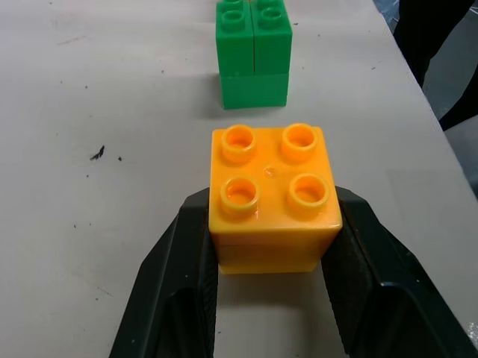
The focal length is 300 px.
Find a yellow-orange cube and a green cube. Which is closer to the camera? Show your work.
Yellow-orange cube: pixel (276, 218), depth ≈ 7.3 cm
Green cube: pixel (234, 33), depth ≈ 11.7 cm
Compare the depths: 7.3 < 11.7
Answer: yellow-orange cube
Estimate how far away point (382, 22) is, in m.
0.19
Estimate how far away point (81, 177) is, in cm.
12.5
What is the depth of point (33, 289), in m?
0.10
